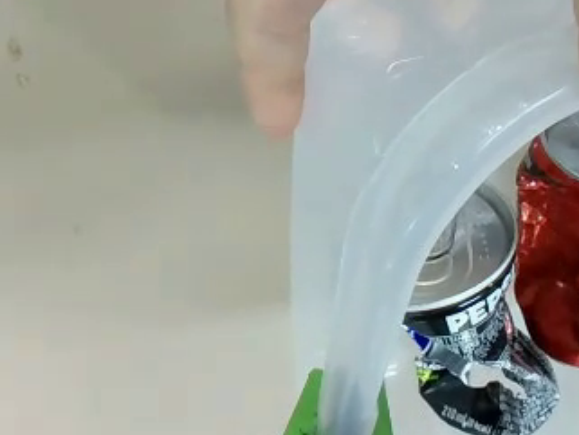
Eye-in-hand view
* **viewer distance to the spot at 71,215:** 0.300 m.
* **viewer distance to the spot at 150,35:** 0.271 m.
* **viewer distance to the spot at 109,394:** 0.359 m.
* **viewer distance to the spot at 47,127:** 0.276 m.
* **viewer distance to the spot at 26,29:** 0.253 m.
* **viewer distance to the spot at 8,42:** 0.253 m.
